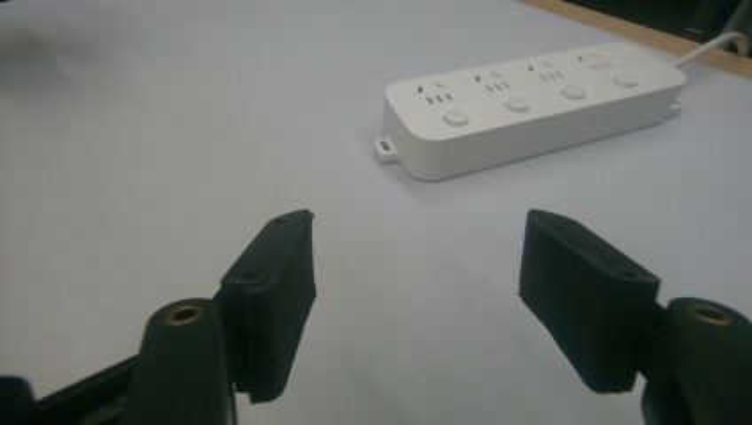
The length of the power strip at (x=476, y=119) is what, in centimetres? 20.5 cm.
